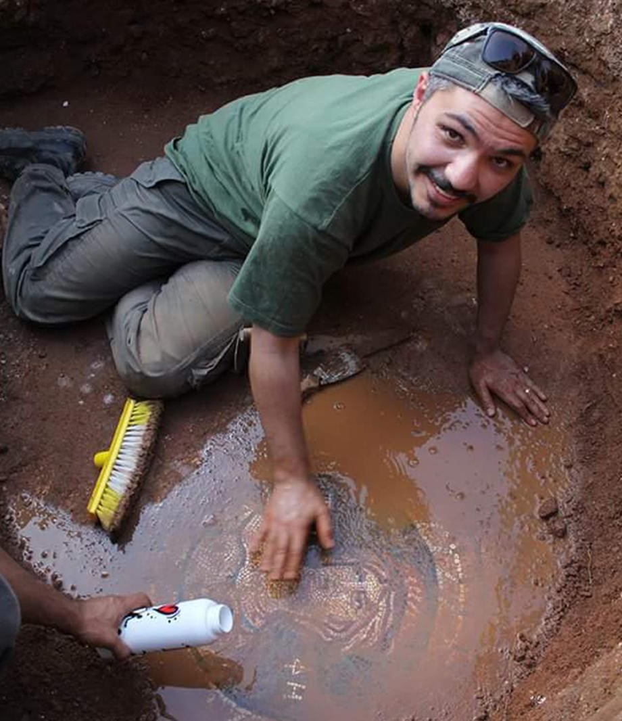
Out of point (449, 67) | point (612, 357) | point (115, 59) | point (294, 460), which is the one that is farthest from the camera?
point (115, 59)

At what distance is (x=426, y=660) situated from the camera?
1.99 metres

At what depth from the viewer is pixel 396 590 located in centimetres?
207

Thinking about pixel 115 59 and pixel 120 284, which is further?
pixel 115 59

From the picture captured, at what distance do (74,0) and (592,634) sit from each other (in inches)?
88.1

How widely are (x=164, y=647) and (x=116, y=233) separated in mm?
1083

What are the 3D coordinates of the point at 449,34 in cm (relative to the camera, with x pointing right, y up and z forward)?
(41, 96, 265)

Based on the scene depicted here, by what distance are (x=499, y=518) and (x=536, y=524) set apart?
9 cm

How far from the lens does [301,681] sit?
196 cm

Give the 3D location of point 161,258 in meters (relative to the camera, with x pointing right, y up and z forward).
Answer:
(-0.40, 0.27, 2.39)

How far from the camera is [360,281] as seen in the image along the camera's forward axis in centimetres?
255

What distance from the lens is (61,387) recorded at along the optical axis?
2.40 metres

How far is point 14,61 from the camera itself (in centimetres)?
276

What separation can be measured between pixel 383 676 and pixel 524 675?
0.31 meters

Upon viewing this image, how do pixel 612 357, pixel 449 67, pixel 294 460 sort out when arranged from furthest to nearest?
1. pixel 612 357
2. pixel 294 460
3. pixel 449 67

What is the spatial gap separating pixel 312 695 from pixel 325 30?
1.90 m

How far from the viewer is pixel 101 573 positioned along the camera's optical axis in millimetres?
2104

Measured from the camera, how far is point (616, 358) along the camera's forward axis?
2.36 meters

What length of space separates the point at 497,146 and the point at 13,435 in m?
1.43

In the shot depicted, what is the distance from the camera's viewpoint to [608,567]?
204 centimetres

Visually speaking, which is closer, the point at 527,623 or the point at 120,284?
the point at 527,623

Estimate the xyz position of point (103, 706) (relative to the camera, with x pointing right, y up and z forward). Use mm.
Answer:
(-441, -737, 1914)
